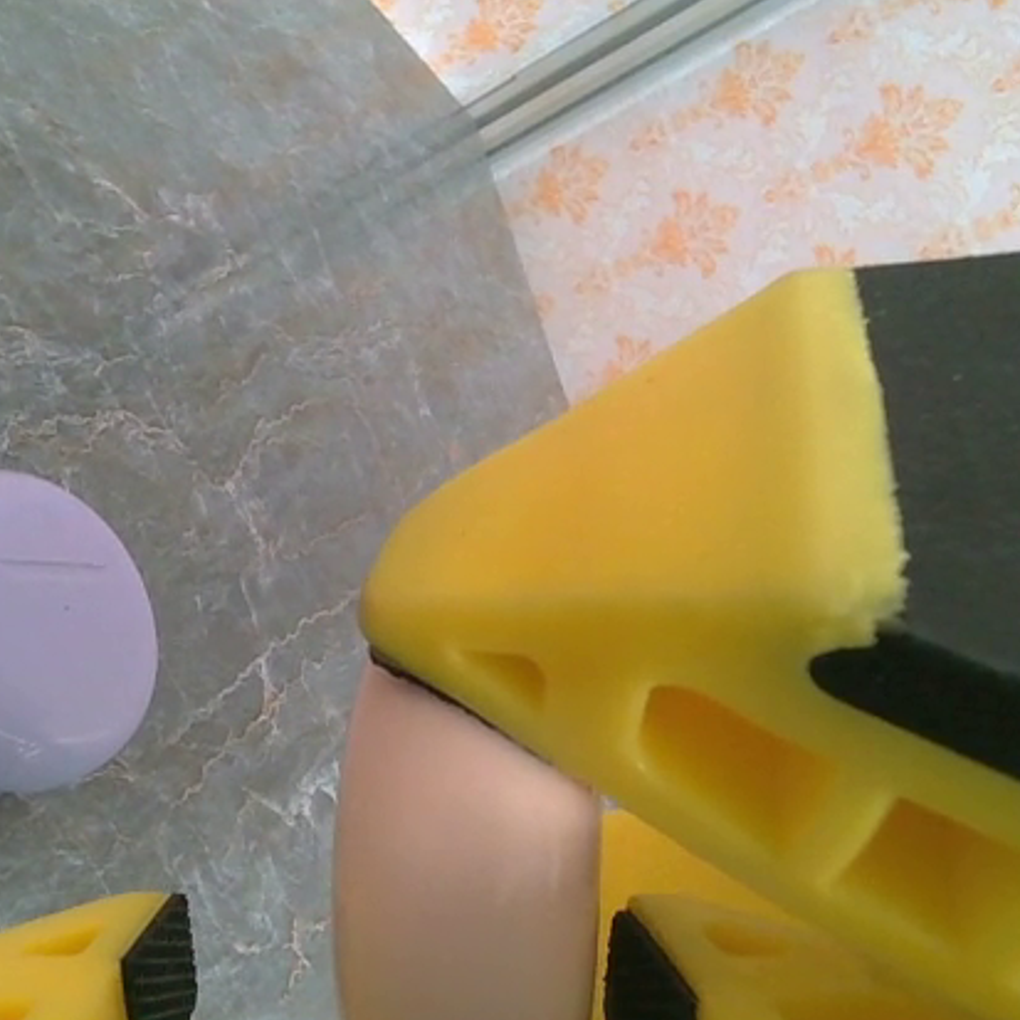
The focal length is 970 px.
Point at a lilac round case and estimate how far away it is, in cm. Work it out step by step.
Pixel: (1, 613)
Edges: (3, 472), (3, 789)
Apparent size = 789 - 472 = 317 px
Physical size ≈ 4.7 cm
Depth = focal length · physical size / apparent size = 970 · 4.7 / 317 = 14.4 cm
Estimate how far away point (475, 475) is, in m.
0.074
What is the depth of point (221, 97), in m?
0.298
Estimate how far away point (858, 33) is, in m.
0.557
